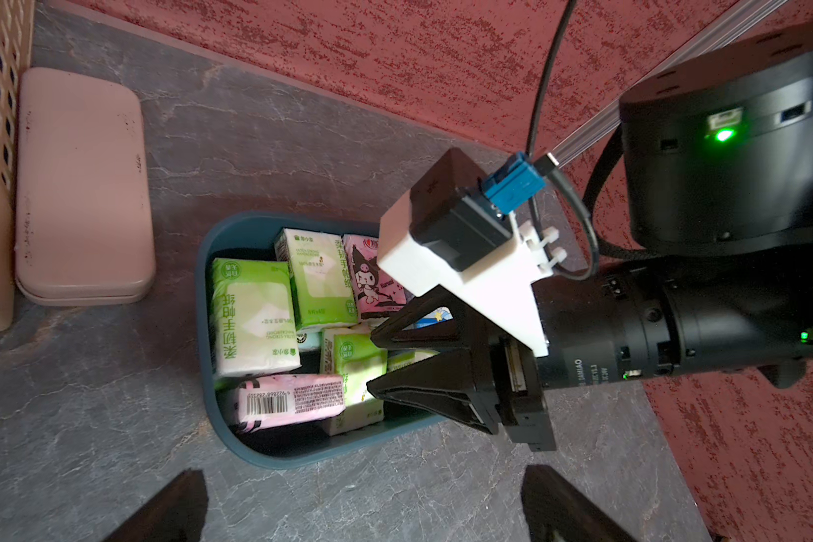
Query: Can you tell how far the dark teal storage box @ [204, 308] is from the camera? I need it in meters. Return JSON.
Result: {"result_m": 0.200}
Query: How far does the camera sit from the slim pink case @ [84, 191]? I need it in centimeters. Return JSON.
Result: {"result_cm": 22.1}
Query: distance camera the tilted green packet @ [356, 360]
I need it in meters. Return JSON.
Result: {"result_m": 0.253}
